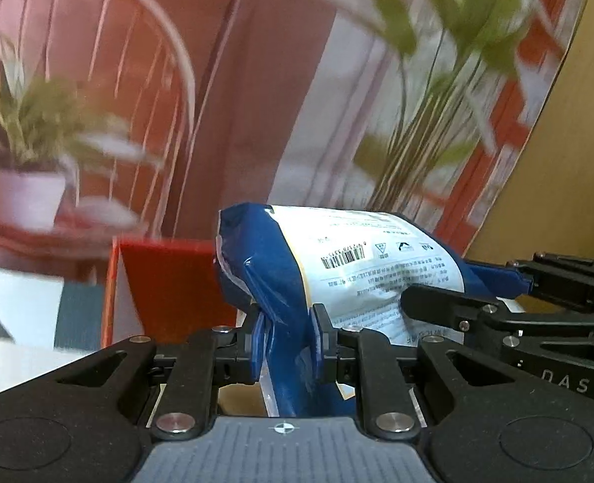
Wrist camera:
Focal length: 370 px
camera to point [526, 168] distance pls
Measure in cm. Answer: 54.5
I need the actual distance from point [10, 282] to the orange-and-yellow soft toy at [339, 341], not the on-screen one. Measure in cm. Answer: orange-and-yellow soft toy not visible
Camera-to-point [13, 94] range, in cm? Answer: 29.0
